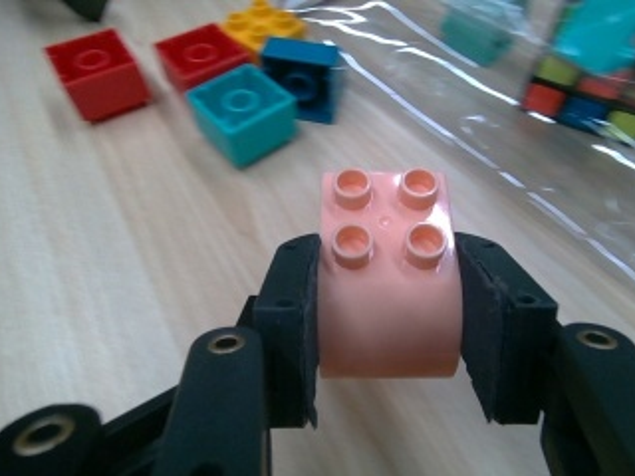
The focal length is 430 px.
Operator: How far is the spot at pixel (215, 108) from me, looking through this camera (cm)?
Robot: 18.6
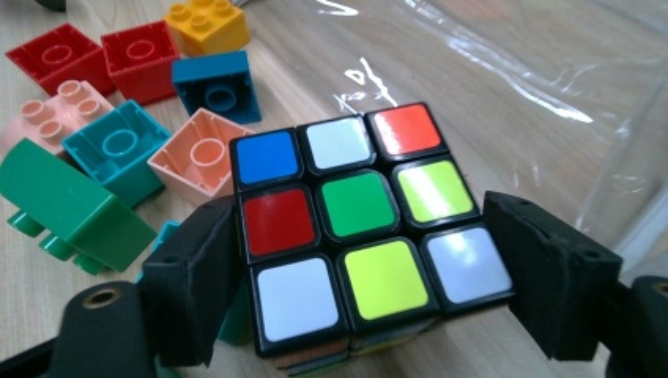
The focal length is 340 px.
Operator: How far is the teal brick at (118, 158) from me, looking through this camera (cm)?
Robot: 13.4
